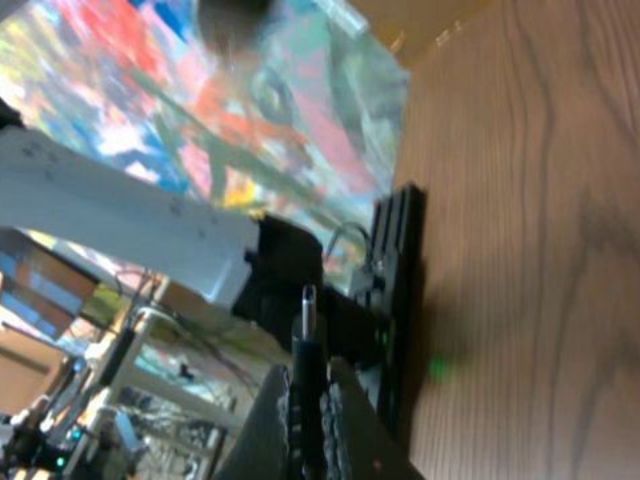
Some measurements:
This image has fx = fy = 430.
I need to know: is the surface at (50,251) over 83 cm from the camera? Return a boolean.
True
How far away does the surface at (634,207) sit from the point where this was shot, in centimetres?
29.9
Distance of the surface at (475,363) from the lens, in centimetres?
33.2
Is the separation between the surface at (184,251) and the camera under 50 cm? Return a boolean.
True
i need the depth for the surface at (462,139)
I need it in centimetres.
51.2
